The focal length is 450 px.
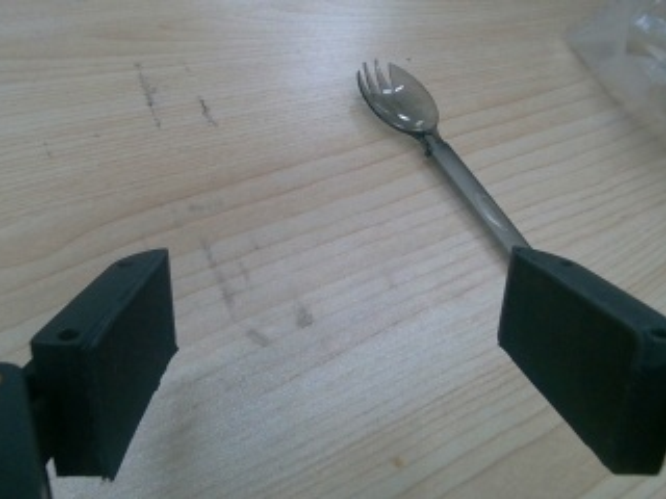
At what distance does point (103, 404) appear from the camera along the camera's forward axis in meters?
0.064

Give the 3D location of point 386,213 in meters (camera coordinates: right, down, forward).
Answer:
(0.020, -0.014, 0.179)

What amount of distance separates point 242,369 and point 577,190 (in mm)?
165

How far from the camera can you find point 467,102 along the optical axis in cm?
22.6

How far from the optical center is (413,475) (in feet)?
0.425

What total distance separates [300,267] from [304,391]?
43 millimetres

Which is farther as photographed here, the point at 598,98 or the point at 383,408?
the point at 598,98

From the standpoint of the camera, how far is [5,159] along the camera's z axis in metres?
0.157

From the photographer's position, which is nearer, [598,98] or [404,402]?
[404,402]

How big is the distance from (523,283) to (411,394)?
0.060 m

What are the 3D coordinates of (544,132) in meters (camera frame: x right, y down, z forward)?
(0.100, -0.056, 0.225)

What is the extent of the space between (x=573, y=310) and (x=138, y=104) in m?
0.175

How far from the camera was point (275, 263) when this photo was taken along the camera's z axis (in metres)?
0.157

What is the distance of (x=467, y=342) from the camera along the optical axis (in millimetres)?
156

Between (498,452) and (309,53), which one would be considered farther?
(309,53)

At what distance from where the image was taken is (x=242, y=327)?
5.61 inches

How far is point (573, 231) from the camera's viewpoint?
193 mm

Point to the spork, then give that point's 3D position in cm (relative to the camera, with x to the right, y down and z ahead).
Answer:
(433, 134), at (4.3, -5.0, 20.1)
